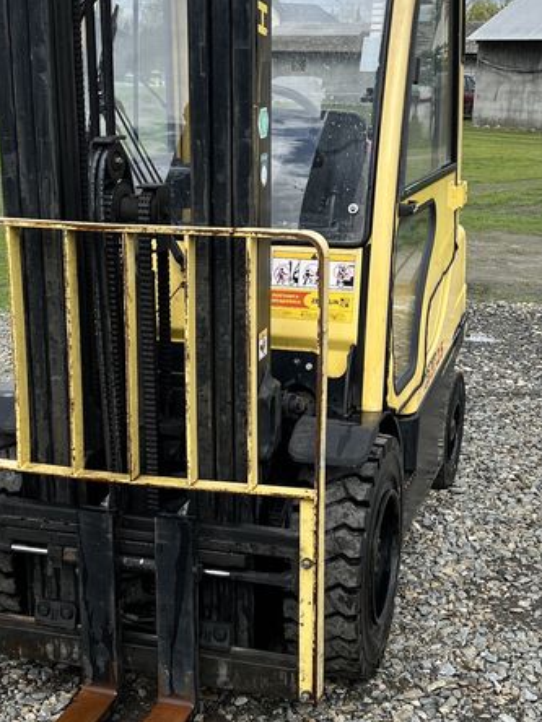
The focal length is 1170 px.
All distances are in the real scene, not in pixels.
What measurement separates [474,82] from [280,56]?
4100cm

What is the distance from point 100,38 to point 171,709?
2.56 m

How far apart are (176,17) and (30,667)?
9.92 ft

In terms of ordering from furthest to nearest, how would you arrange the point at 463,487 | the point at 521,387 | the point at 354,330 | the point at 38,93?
the point at 521,387, the point at 463,487, the point at 354,330, the point at 38,93

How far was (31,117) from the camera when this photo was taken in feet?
14.0

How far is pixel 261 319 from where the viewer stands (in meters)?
4.59

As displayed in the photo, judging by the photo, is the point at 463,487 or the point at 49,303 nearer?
the point at 49,303

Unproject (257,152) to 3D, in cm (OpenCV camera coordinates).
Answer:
(-5, -76, 431)

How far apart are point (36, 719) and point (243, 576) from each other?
104 centimetres

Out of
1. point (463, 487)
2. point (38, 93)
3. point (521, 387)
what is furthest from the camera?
point (521, 387)

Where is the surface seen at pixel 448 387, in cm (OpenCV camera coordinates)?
(111, 17, 735)

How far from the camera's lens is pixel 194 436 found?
4.32m

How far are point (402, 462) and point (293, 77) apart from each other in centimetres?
187

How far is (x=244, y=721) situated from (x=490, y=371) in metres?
6.71

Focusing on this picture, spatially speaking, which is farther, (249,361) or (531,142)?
(531,142)

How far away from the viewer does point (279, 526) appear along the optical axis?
4607 millimetres

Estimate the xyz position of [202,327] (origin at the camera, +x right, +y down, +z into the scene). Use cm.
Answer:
(-26, -13, 444)

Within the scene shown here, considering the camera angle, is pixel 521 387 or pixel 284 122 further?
pixel 521 387

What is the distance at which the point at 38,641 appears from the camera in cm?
477

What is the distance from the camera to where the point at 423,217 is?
6.13 metres

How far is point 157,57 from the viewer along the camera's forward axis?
216 inches

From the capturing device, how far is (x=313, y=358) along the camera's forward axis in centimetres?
523

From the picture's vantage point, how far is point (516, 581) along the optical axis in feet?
20.2
